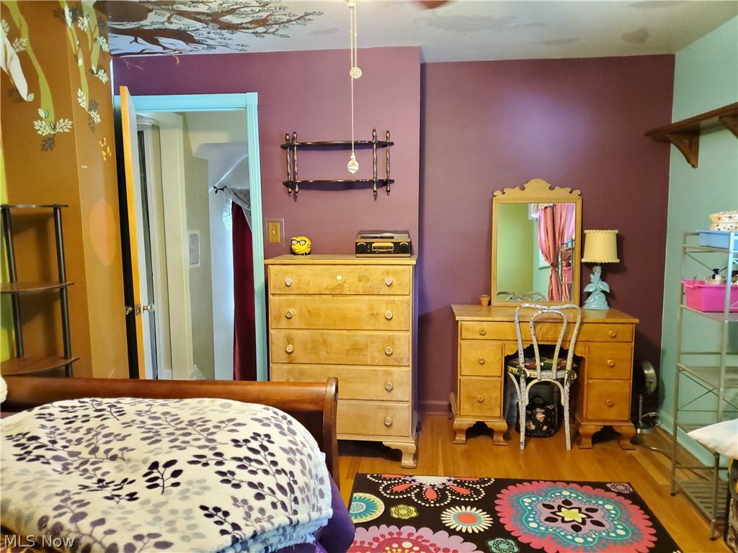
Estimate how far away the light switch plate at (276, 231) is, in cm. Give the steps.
Edge pixels: (275, 219), (275, 244)
Physical span ≈ 15.6 cm
Apparent span = 244 − 219 = 25 px
Focal length ≈ 550 px
Distance from the camera = focal length × physical span / apparent span = 550 × 15.6 / 25 = 343.2 cm
